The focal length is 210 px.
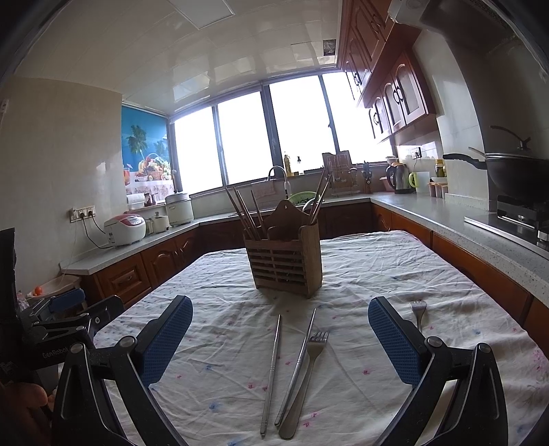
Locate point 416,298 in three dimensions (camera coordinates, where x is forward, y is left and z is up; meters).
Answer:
(0.295, -0.236, -0.108)

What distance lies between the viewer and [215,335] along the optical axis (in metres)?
0.312

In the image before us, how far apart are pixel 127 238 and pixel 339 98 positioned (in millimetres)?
2431

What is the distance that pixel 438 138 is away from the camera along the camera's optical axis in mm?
1023

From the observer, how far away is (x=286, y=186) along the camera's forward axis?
6.383ft

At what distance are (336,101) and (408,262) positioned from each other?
219.9 cm

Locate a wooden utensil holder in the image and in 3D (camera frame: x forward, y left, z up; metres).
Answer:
(284, 266), at (0.407, -0.012, -0.059)

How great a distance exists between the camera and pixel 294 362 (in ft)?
0.764

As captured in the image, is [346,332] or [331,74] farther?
[331,74]

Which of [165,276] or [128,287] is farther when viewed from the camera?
[165,276]

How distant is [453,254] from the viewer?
42.5 cm

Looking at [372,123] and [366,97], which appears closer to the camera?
[366,97]

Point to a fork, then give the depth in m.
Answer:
(305, 373), 0.210 m

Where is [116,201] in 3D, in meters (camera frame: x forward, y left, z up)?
(1.415, 1.397, 0.292)

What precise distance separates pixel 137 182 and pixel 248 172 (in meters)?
1.267

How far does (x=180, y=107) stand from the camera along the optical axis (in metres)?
2.209

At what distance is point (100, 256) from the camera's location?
96.9cm

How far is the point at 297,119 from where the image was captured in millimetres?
2090

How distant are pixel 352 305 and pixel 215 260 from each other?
534 millimetres
